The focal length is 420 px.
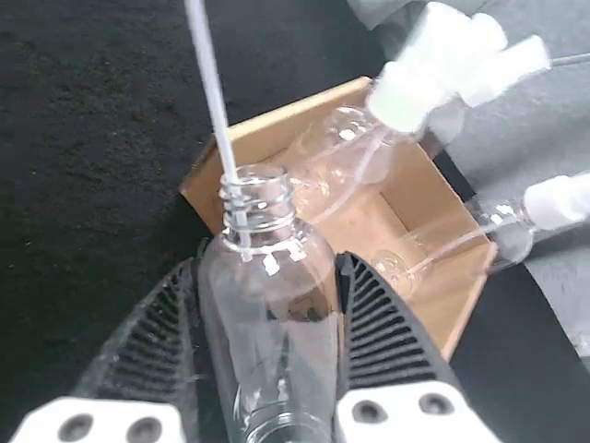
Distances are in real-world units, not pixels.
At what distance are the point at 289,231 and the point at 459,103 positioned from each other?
0.517ft

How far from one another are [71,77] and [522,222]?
24.8 cm

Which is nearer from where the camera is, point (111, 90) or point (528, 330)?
point (111, 90)

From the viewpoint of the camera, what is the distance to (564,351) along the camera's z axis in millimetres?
393

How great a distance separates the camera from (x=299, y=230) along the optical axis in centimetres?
13.6

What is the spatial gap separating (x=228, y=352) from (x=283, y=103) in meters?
0.220

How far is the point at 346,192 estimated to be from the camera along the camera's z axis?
198 mm

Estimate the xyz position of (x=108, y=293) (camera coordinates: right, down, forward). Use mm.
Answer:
(-81, 34, 187)

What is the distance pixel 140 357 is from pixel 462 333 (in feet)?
0.927

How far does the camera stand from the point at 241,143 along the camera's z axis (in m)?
0.206

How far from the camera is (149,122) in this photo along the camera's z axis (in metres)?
0.239

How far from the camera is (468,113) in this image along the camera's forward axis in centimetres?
37.9

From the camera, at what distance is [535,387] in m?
0.341

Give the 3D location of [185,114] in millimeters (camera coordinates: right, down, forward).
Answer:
(-64, -62, 257)

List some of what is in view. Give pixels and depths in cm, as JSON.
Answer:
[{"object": "open bottle", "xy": [267, 351], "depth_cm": 13.6}]

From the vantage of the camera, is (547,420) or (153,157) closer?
(153,157)

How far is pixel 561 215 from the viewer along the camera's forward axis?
7.83 inches

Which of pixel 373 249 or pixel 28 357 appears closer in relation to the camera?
pixel 28 357
